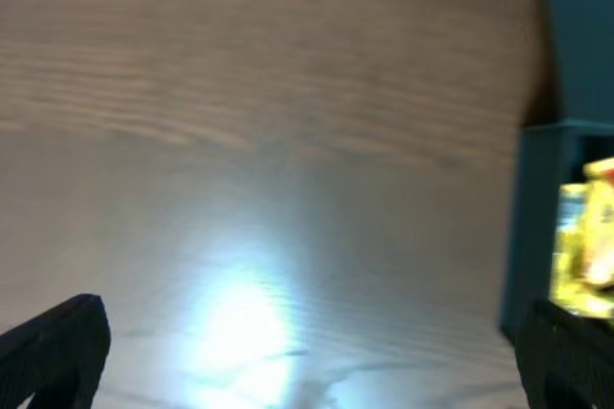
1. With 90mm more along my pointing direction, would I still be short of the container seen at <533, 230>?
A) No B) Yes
B
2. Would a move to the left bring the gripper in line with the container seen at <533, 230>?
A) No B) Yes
A
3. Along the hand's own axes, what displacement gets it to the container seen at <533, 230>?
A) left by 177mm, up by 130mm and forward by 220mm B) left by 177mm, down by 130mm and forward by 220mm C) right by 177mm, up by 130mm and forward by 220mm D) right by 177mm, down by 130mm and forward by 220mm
D
